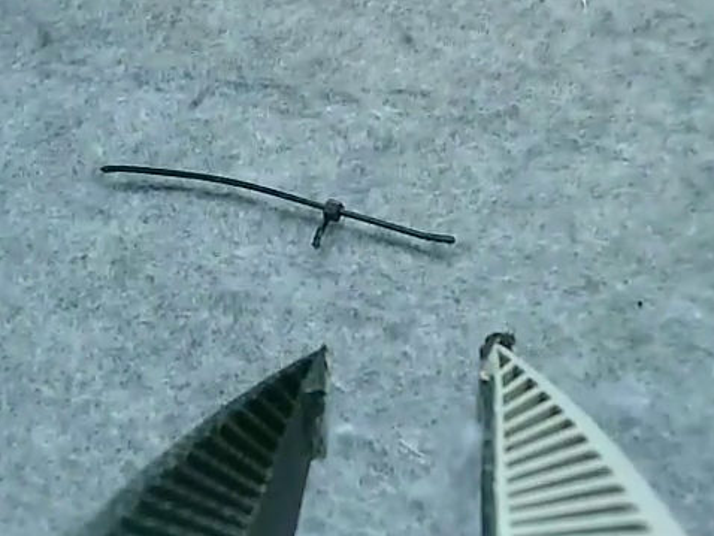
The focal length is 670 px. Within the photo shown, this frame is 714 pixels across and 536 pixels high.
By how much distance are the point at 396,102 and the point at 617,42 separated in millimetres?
62

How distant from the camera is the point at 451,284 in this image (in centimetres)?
17.4

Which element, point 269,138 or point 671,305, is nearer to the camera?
point 671,305

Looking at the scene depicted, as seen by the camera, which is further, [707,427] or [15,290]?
[15,290]

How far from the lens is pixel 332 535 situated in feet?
0.526

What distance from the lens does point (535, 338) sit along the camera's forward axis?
0.542ft

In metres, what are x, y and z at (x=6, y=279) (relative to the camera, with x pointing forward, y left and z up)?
(0.203, 0.106, -0.004)

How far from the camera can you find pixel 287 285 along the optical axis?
0.602 ft

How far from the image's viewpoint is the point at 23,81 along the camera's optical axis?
227mm

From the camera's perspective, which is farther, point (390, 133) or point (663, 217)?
point (390, 133)

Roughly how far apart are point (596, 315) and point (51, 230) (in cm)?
15.9

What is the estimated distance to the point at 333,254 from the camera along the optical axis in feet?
0.602

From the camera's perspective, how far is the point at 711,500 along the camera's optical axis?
147mm

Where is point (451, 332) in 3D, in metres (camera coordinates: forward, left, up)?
(0.170, -0.024, -0.016)

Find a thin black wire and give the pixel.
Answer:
(315, 206)

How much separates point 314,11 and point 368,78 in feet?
0.104

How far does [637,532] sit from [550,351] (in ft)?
0.267

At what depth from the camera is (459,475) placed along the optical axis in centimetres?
15.9
